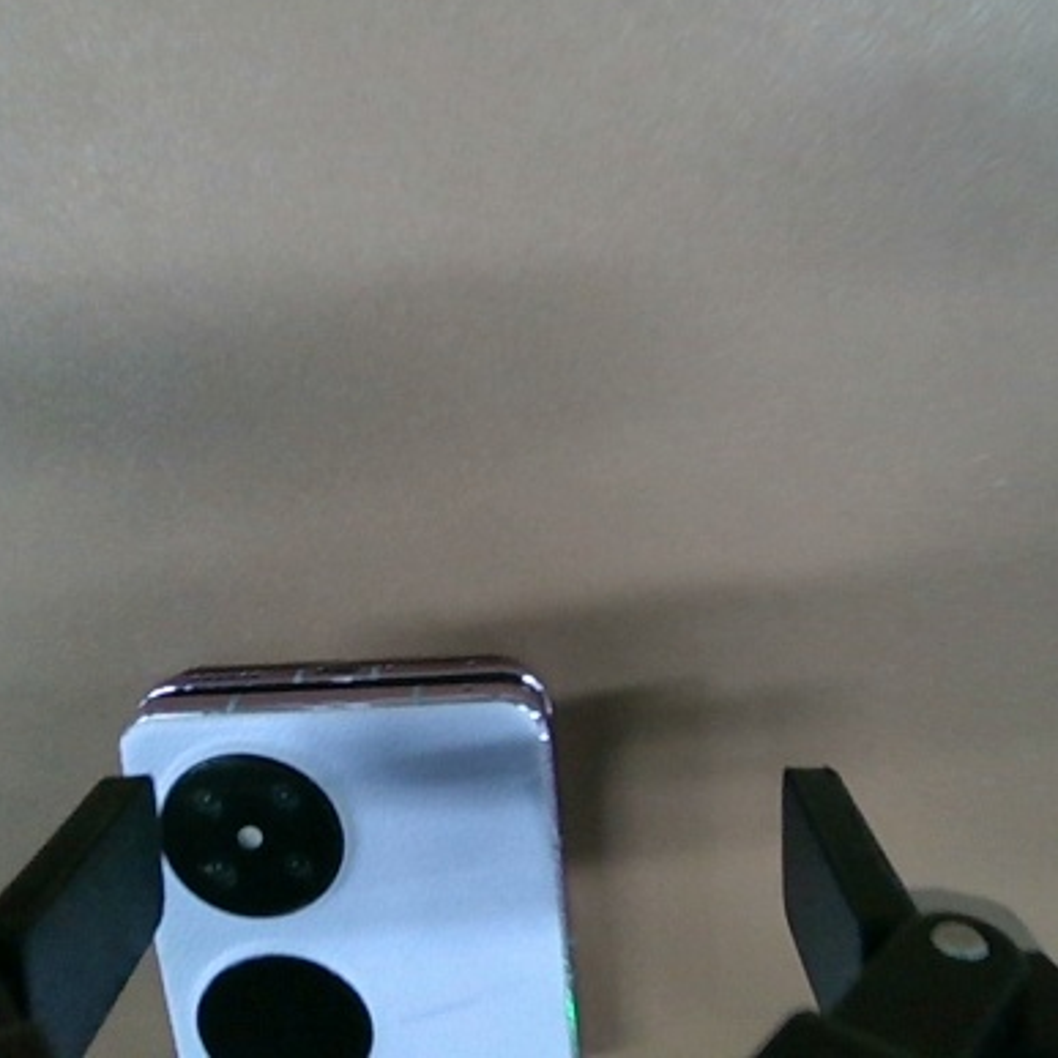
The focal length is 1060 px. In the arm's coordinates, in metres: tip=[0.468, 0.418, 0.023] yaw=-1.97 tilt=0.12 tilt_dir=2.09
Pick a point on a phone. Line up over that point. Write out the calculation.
Phone: at (359, 867)
Where the gripper would land: (478, 766)
Gap right in the picture ≈ -0.021 m
Gap up in the picture ≈ -0.020 m
Picture right, in the arm's axes = (cos(yaw), sin(yaw)) = (cos(-1.97), sin(-1.97)) = (-0.389, -0.921)
Picture up, in the arm's axes = (-sin(yaw), cos(yaw)) = (0.921, -0.389)
Move = gap right × picture right + gap up × picture up = -0.021 × (-0.389, -0.921) + (-0.020) × (0.921, -0.389) = (-0.010, 0.027) m
New position = tip + move = (0.468, 0.418) + (-0.010, 0.027) = (0.458, 0.445) m
Distance to move = √((-0.010)² + 0.027²) = 0.029 m
Lined up to begin with (within 0.02 m)? 0.029 ≥ 0.02, so no
